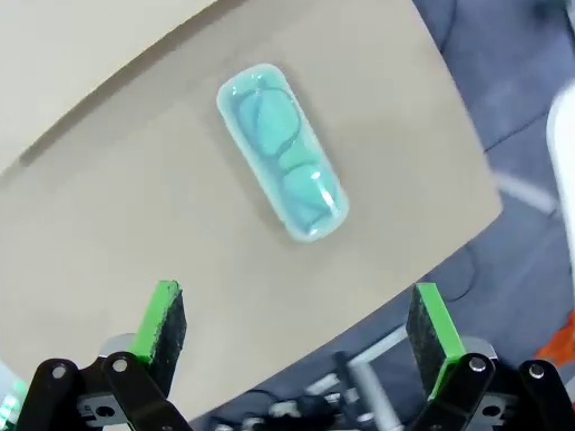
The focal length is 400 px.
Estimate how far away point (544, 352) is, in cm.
195.1
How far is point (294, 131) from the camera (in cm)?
33.1
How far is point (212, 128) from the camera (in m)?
0.341
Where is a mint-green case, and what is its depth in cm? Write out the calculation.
Position in the image: (265, 120)
Edge pixels: (240, 72), (326, 234)
Apparent size = √((326 - 240)² + (234 - 72)²) = 183 px
True size ≈ 16.0 cm
Depth = focal length × true size / apparent size = 400 × 16.0 / 183 = 35.0 cm
